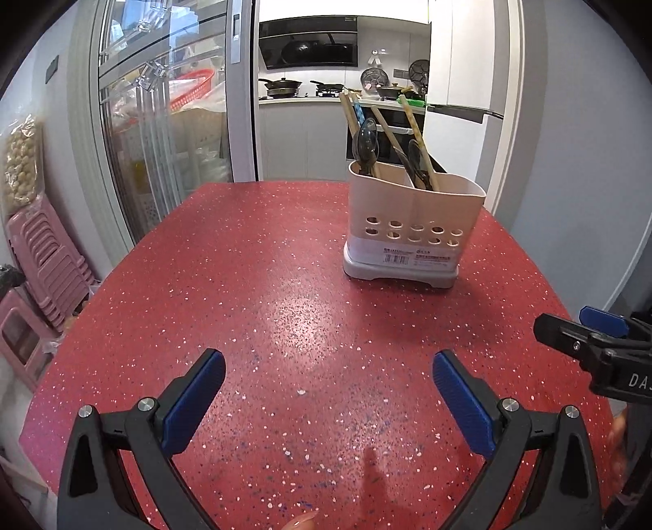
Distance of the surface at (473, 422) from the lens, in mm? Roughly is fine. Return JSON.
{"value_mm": 67}
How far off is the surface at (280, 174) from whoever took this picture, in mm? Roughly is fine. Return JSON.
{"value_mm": 2001}
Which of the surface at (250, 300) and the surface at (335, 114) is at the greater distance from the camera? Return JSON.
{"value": "surface at (335, 114)"}
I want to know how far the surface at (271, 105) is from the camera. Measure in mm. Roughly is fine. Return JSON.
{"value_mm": 1615}
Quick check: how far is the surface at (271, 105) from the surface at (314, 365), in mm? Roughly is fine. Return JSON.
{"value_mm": 2061}
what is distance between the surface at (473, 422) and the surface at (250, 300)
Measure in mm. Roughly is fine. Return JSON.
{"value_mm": 261}
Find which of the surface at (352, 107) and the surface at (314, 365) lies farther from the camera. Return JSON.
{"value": "surface at (352, 107)"}
